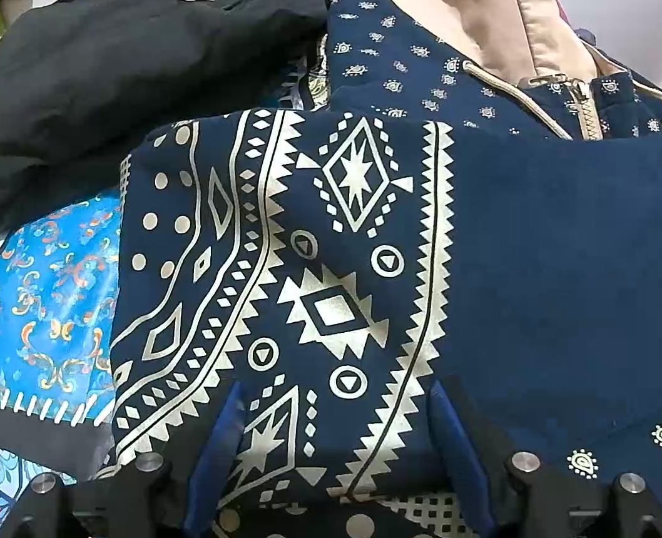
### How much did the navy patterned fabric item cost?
The photo can't show its price.

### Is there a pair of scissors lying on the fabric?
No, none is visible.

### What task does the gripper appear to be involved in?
Apparently handling or sorting clothes.

### Does the bundled black garment at (98, 94) fall at a range of less than 7 centimetres from the camera? Yes or no?
no

